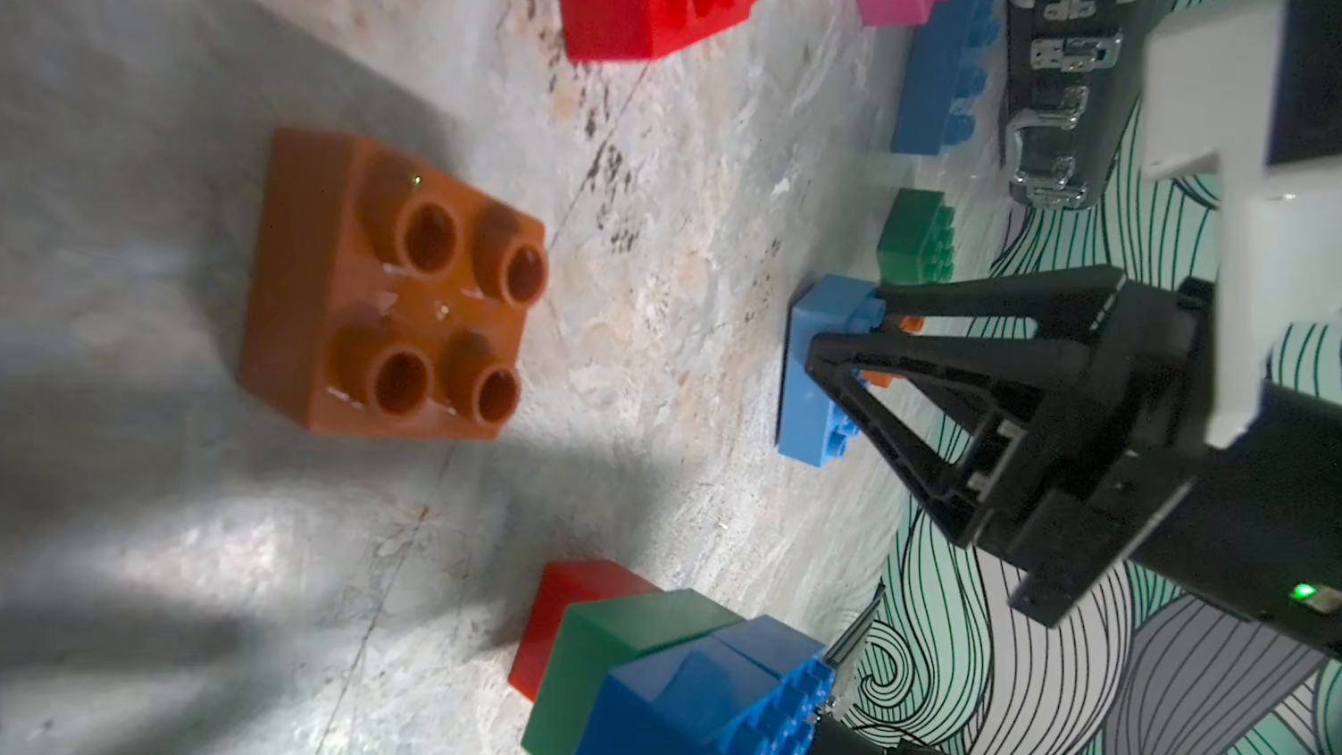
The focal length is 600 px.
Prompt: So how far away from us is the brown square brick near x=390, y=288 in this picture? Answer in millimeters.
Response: 74mm

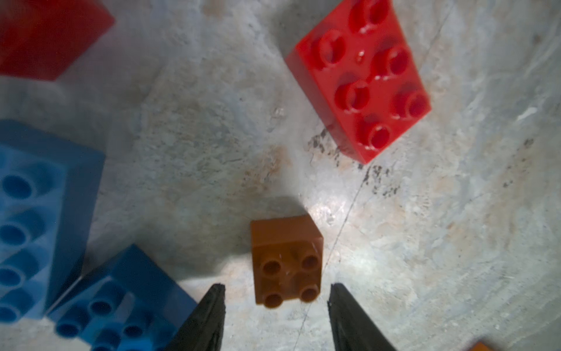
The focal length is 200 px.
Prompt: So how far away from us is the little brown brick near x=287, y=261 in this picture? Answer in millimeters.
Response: 86mm

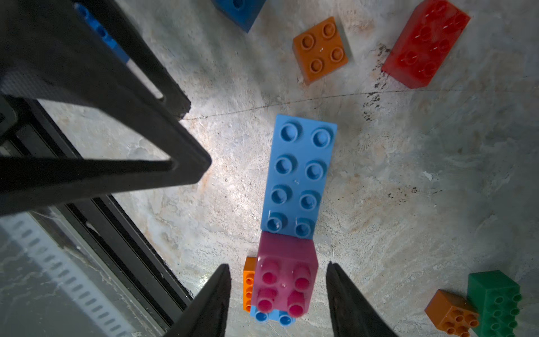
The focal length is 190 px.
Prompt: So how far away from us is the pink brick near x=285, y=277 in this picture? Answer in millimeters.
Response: 100mm

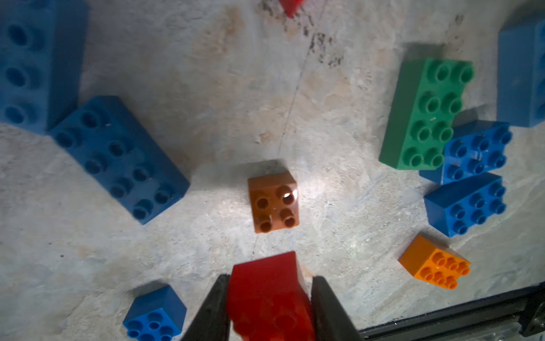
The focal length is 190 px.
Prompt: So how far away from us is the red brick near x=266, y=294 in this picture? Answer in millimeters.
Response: 82mm

